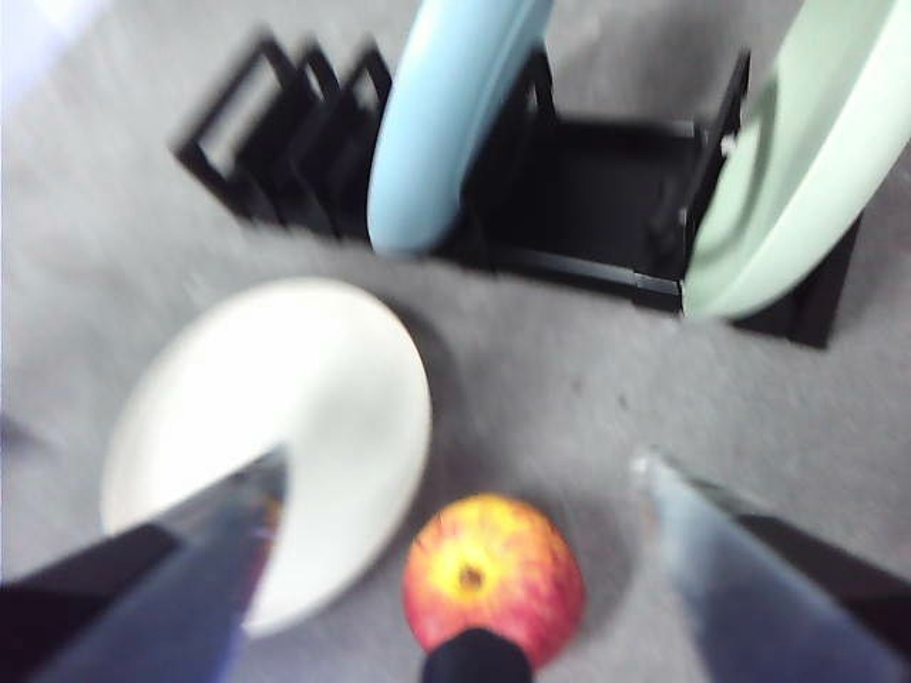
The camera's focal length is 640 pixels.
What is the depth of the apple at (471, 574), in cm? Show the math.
Actual size ≈ 7.1 cm
Edge pixels: (406, 561), (583, 597)
Size in the image = √((583 - 406)² + (597 - 561)²) = 181 px
Distance = focal length · actual size / size in the image = 640 · 7.1 / 181 = 25.1 cm
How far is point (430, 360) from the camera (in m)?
0.372
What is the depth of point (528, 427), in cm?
33.2
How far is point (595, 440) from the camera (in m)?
0.318
